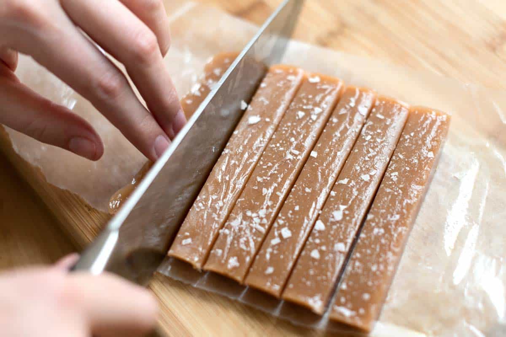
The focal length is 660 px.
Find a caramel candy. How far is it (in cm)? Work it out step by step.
Position in the image: (389, 219)
Edge pixels: (348, 324), (432, 110)
Size in pixels = √((432 − 348)² + (324 − 110)²) = 230 px
True size ≈ 9.8 cm
Distance = focal length × true size ÷ size in pixels = 660 × 9.8 ÷ 230 = 28.1 cm
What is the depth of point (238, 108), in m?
0.320
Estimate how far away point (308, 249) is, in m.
0.278
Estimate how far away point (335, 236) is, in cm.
27.9
